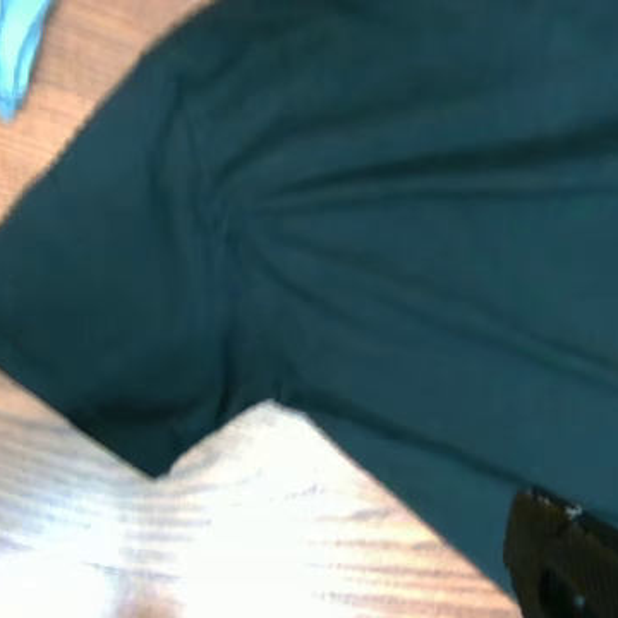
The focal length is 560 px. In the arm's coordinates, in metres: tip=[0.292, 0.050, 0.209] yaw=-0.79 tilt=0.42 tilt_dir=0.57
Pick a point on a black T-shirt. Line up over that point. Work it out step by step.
Black T-shirt: at (407, 217)
Spot straight below the gripper: (204, 351)
Error right in the image ≈ 0.114 m
Error up in the image ≈ 0.078 m
Image right, in the arm's axes = (cos(yaw), sin(yaw)) = (cos(-0.79), sin(-0.79)) = (0.704, -0.710)
Image up, in the arm's axes = (-sin(yaw), cos(yaw)) = (0.710, 0.704)
Move = error right * image right + error up * image up = 0.114 * (0.704, -0.710) + 0.078 * (0.710, 0.704) = (0.136, -0.026) m
New position = tip + move = (0.292, 0.050) + (0.136, -0.026) = (0.428, 0.024) m
Distance to move = sqrt(0.136^2 + (-0.026)^2) = 0.138 m
Lined up before the move (within 0.02 m)? 0.138 >= 0.02, so no
